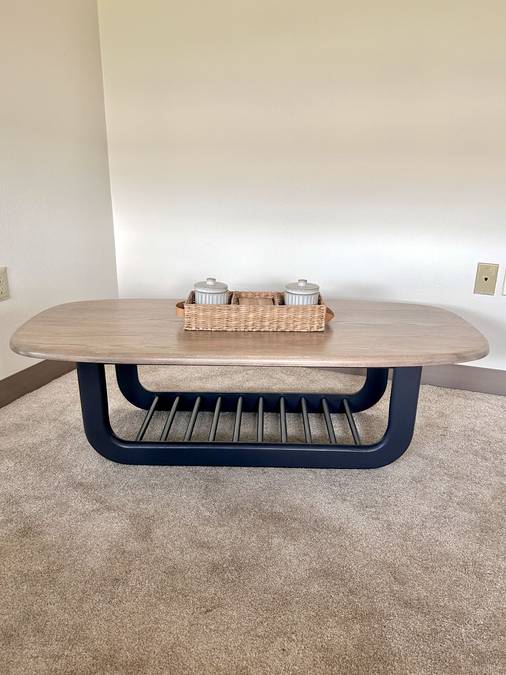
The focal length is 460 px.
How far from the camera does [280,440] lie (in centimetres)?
165

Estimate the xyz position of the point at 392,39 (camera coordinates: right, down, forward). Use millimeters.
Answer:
(585, -1250, 1928)

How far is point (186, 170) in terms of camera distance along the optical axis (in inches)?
91.4

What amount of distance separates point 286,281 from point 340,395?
0.76 meters

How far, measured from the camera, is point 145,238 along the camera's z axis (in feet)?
8.14

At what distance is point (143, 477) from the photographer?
4.67 feet

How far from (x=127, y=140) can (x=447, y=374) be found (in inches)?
77.9

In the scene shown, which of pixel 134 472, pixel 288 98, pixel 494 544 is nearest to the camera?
pixel 494 544

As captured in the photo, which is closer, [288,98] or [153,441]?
[153,441]

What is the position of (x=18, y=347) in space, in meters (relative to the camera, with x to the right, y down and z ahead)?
(-0.59, 0.02, 1.15)

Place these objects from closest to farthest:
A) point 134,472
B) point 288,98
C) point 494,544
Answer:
1. point 494,544
2. point 134,472
3. point 288,98

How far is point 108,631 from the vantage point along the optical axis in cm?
93

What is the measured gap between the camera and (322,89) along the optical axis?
81.3 inches

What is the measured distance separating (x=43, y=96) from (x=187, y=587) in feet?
6.59

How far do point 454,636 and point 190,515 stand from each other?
2.22 feet

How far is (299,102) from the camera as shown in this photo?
2104mm

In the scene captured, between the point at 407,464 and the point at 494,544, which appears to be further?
the point at 407,464

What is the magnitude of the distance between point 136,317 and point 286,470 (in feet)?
2.23

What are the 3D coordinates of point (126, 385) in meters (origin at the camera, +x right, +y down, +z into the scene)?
(-0.49, 0.19, 1.78)

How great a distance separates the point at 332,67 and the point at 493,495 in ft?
5.98

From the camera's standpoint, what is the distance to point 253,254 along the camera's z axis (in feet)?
7.70

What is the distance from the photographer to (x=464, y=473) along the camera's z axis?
1485mm

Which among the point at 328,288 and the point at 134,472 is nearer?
the point at 134,472
